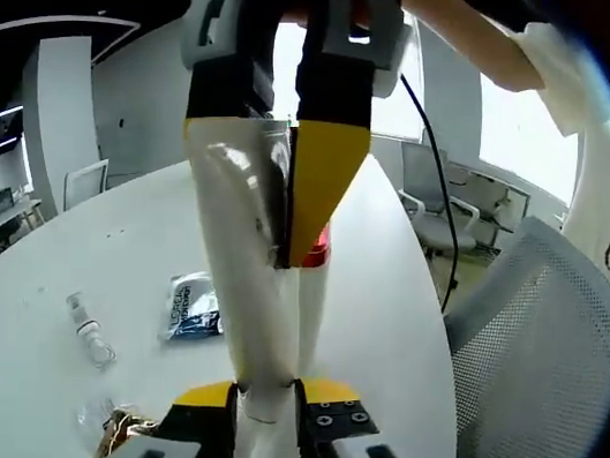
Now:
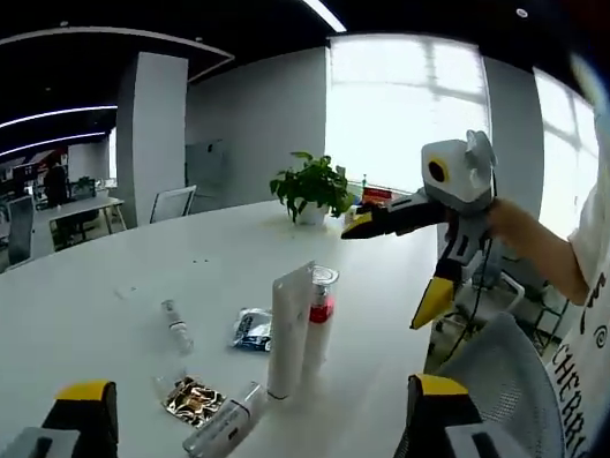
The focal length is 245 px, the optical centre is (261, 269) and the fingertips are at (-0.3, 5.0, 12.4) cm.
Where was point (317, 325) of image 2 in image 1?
[312, 274]
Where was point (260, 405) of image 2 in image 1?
[245, 428]
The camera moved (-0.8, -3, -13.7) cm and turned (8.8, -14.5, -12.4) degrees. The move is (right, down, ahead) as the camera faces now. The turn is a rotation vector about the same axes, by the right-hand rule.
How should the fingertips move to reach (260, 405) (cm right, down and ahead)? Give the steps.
Match in image 1: (245, 428)
Lens distortion: noticeable, but triangulation still works here
Without the rotation = (245, 428) rotated by (-8.8, 14.5, 12.4) degrees = (266, 486)
Disparity in y = 486 − 405 = 81 px
Pixels from centre = 486 − 269 = 217 px
Depth = (focal length × move down − pixels from centre × move ahead) / disparity = (245 × (-3) − 217 × (-13.7)) / 81 = (-735 − (-2972.9)) / 81 = 2237.9 / 81 = 27.6 cm
Right of the camera ≈ -0.2 cm
Down from the camera ≈ 17.2 cm
Offset = (right, down, depth) − fingertips = (-0.2, 17.2, 27.6) − (-0.3, 5.0, 12.4) = (0.1, 12.2, 15.2) cm
Between the fingers? no
